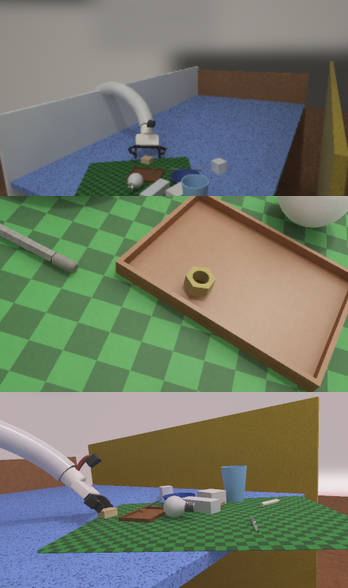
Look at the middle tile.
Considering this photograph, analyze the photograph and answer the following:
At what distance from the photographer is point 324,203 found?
0.719 feet

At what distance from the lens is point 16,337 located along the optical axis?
167 millimetres

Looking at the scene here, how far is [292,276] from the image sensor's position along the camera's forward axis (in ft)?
0.714

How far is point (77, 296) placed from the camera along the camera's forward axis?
0.188 metres

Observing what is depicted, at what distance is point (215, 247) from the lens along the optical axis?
22.4 cm

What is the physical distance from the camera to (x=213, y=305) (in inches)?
7.60

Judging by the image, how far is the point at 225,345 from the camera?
180 millimetres

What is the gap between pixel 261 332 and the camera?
0.609ft

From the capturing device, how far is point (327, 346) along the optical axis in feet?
0.595
